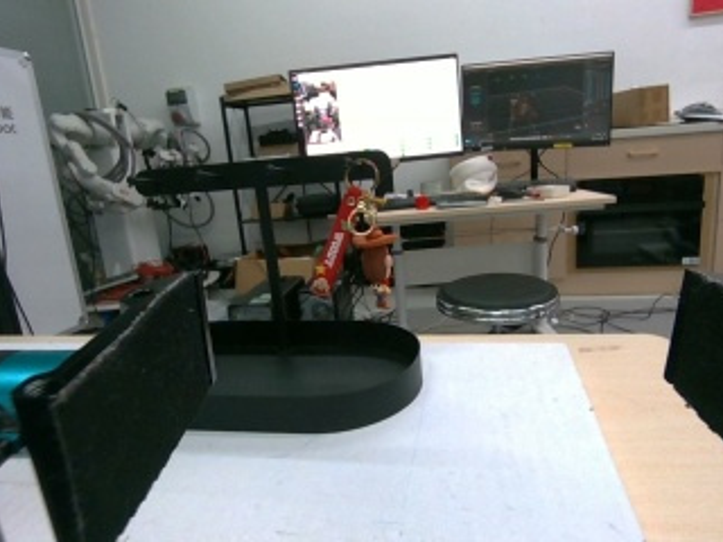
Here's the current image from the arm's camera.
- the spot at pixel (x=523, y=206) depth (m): 1.50
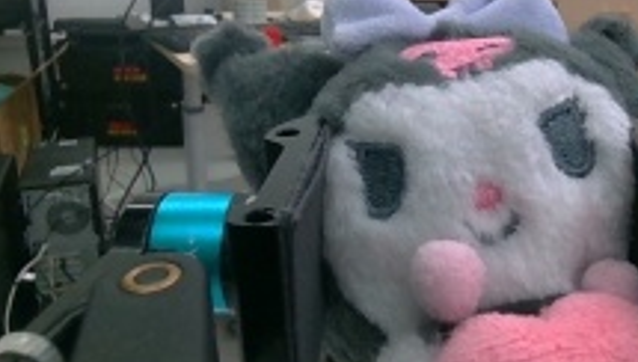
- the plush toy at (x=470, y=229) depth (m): 0.07
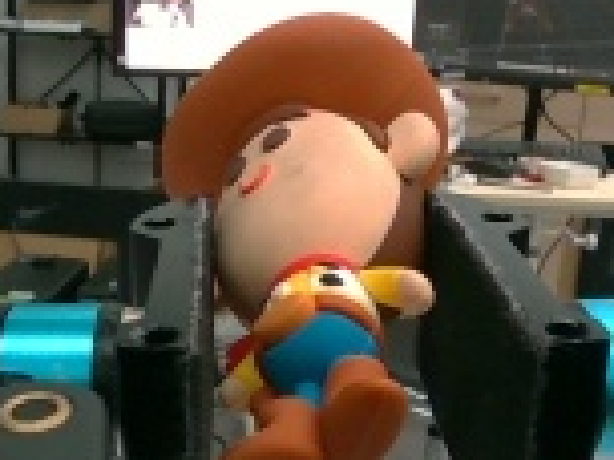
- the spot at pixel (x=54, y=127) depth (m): 3.04
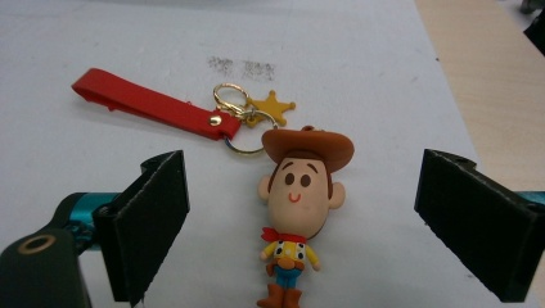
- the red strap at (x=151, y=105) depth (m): 0.16
